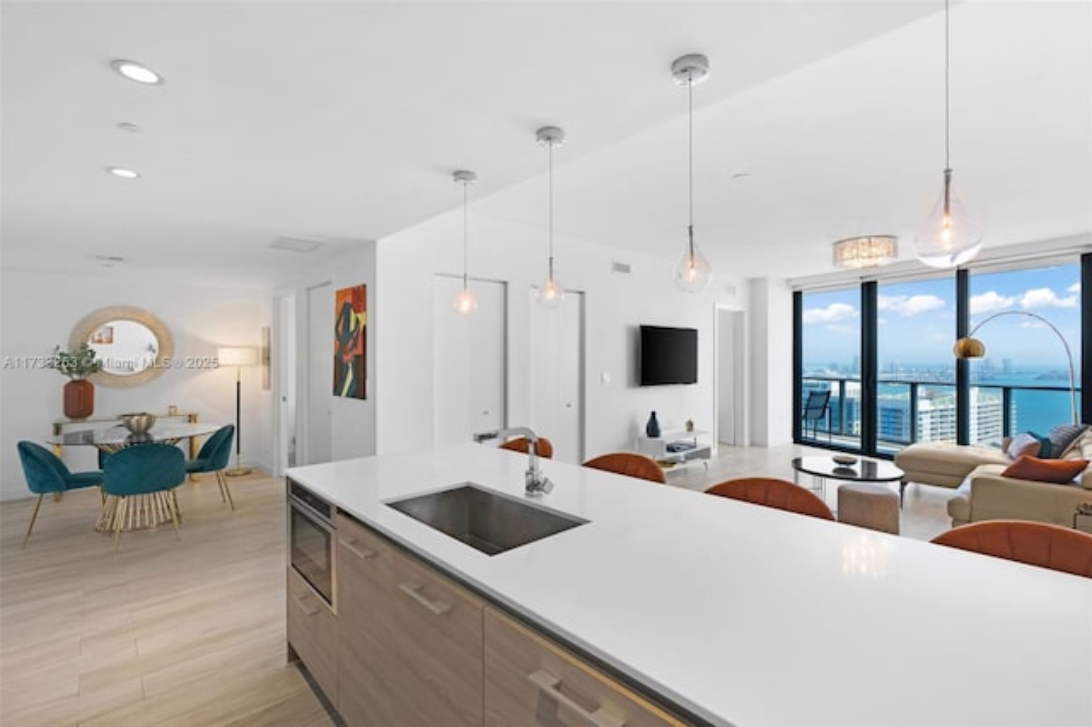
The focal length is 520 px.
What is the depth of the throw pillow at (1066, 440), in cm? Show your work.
Endpoints: (1049, 434), (1091, 434)
Physical span ≈ 35.5 cm
Span in pixels = 1091 − 1049 = 42 px
Distance = focal length × physical span / span in pixels = 520 × 35.5 / 42 = 439.5 cm
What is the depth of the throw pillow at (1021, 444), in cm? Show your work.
Endpoints: (1003, 446), (1040, 446)
Physical span ≈ 33.1 cm
Span in pixels = 1040 − 1003 = 37 px
Distance = focal length × physical span / span in pixels = 520 × 33.1 / 37 = 465.2 cm
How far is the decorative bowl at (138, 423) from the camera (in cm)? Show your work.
Endpoints: (121, 418), (155, 418)
Physical span ≈ 29.4 cm
Span in pixels = 155 − 121 = 34 px
Distance = focal length × physical span / span in pixels = 520 × 29.4 / 34 = 449.6 cm
